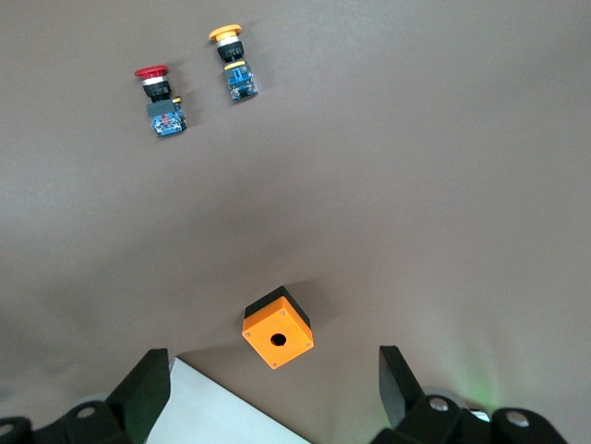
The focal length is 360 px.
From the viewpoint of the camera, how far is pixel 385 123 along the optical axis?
468 mm

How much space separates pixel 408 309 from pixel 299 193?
25.9 cm

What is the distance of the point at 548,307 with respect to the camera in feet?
1.911

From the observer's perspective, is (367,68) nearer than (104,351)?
Yes

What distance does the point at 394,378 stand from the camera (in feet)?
0.408

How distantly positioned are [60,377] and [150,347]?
0.158m

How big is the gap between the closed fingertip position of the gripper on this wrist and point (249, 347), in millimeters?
436

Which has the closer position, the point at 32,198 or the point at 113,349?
the point at 32,198

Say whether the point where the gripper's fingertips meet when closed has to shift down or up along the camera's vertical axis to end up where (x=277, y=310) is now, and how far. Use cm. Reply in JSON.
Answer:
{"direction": "down", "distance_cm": 5.8}

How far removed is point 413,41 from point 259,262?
35.5cm

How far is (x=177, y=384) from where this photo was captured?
52.0cm

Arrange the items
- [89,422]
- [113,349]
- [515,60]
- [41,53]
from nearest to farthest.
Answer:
1. [89,422]
2. [41,53]
3. [515,60]
4. [113,349]

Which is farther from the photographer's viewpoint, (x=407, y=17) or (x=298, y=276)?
(x=298, y=276)

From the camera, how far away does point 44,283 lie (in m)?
0.514

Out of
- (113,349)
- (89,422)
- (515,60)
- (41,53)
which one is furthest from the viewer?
(113,349)

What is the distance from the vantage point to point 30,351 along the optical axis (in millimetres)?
550

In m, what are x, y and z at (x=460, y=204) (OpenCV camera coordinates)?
(0.234, -0.027, 0.513)

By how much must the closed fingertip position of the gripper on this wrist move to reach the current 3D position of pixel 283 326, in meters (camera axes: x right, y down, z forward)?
(-0.008, 0.082, 0.326)

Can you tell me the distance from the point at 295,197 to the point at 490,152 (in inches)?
10.87

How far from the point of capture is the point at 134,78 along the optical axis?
16.98 inches

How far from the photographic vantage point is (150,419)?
13.0 cm

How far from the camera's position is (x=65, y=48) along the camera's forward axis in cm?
41.6

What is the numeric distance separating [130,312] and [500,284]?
57.5 centimetres

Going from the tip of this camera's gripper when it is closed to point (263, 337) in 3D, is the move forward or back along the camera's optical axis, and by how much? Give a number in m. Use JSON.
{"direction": "forward", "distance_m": 0.329}

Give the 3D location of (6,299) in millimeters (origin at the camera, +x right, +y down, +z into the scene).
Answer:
(-427, 111, 519)

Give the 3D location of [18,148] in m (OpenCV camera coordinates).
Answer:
(-0.355, -0.095, 0.450)

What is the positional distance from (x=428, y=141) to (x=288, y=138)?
0.187 m
